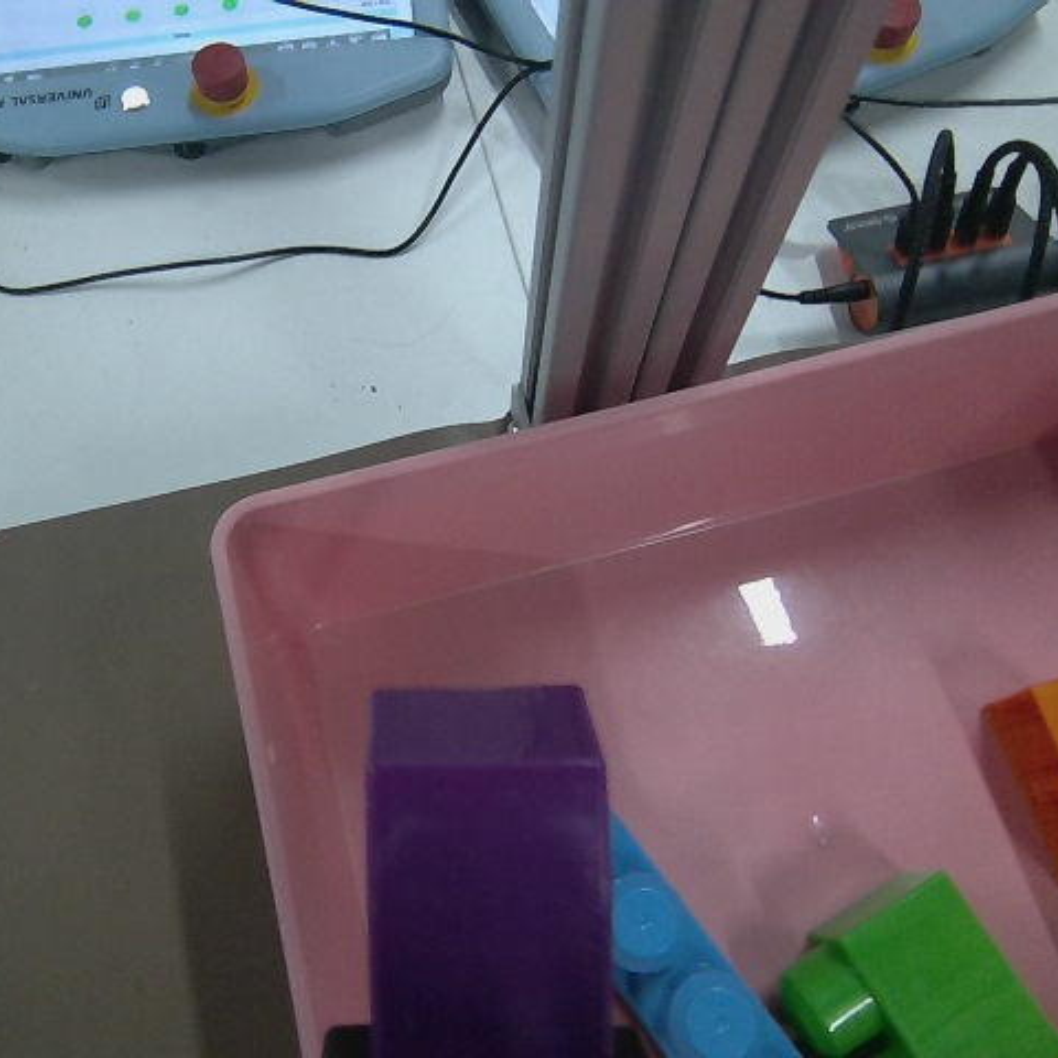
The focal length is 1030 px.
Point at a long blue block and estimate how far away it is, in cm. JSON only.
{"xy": [675, 970], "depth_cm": 30.2}
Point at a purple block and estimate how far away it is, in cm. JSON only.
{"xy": [492, 871], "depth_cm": 11.1}
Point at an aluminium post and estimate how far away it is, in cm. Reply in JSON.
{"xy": [699, 177], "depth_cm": 24.5}
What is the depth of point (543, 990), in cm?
11.0
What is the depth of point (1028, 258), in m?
0.495
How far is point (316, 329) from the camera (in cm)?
54.7
